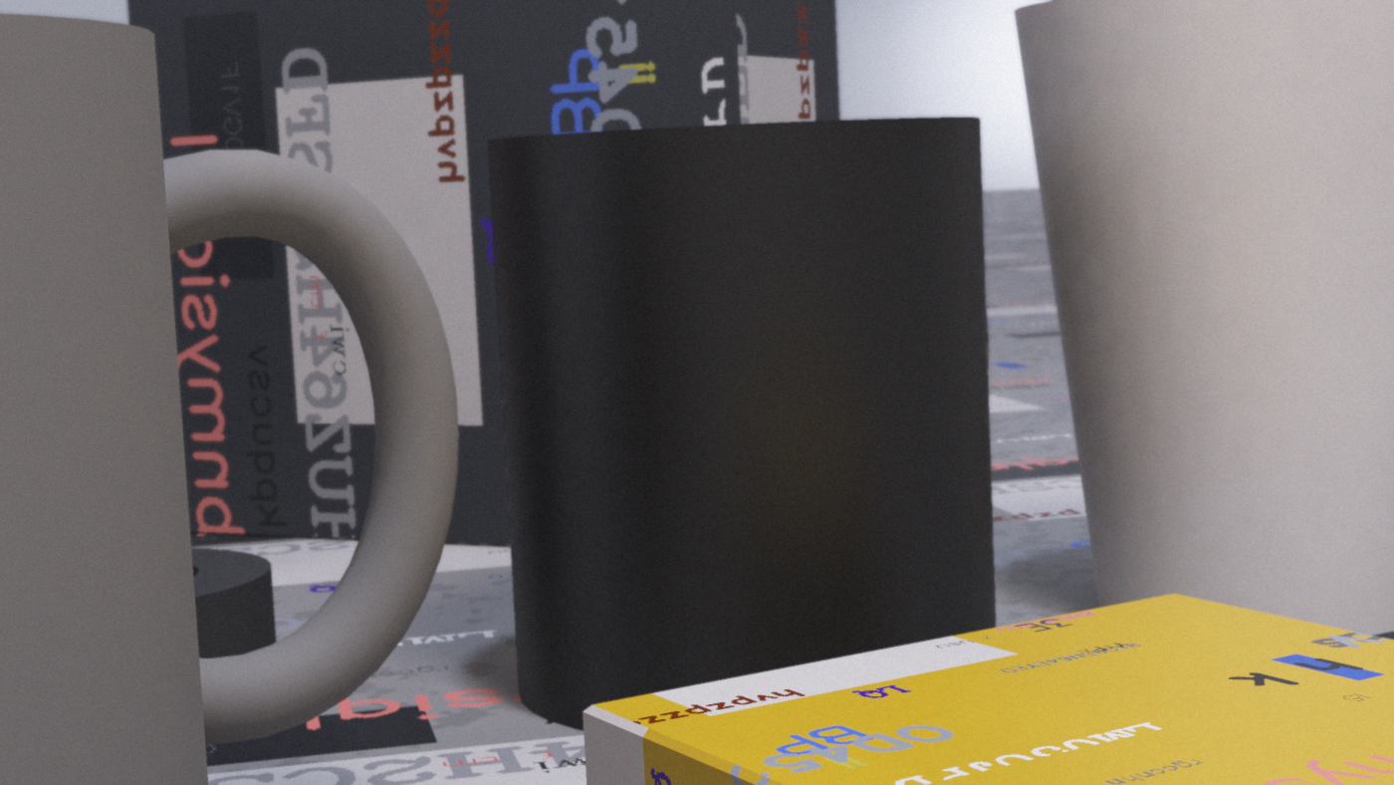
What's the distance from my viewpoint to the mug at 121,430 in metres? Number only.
0.200

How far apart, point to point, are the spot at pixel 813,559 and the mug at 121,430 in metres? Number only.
0.121

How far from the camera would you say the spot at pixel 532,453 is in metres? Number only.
0.311

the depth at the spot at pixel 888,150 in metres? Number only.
0.294

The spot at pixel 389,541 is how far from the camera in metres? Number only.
0.248

